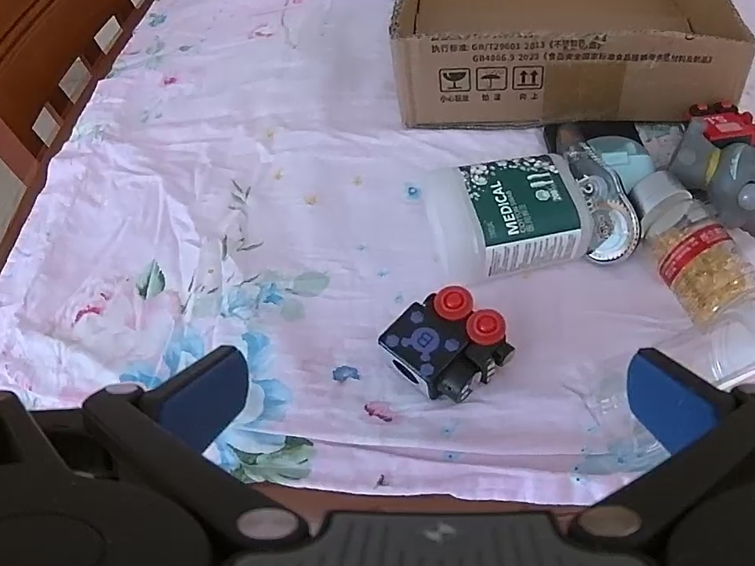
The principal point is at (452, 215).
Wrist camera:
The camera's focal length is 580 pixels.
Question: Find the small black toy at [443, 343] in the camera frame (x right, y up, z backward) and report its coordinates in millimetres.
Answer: (2, -62, -274)

